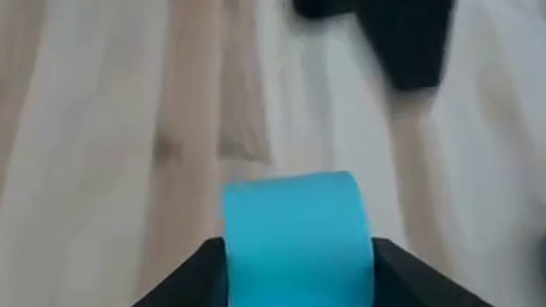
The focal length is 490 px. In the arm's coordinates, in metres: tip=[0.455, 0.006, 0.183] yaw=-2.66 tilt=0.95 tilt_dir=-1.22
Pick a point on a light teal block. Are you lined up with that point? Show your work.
Light teal block: pixel (297, 255)
Where the gripper would land if it went straight down: (292, 260)
Error right in the picture ≈ -0.002 m
Error up in the picture ≈ -0.004 m
Picture right, in the arm's axes = (cos(yaw), sin(yaw)) = (cos(-2.66), sin(-2.66)) = (-0.886, -0.463)
Picture up, in the arm's axes = (-sin(yaw), cos(yaw)) = (0.463, -0.886)
Move = error right * picture right + error up * picture up = -0.002 * (-0.886, -0.463) + (-0.004) * (0.463, -0.886) = (0.000, 0.004) m
Goal = tip + move = (0.455, 0.006) + (0.000, 0.004) = (0.455, 0.010) m
Length of the move = sqrt(0.000^2 + 0.004^2) = 0.004 m
Lined up (within 0.02 m)? 0.004 < 0.02, so yes
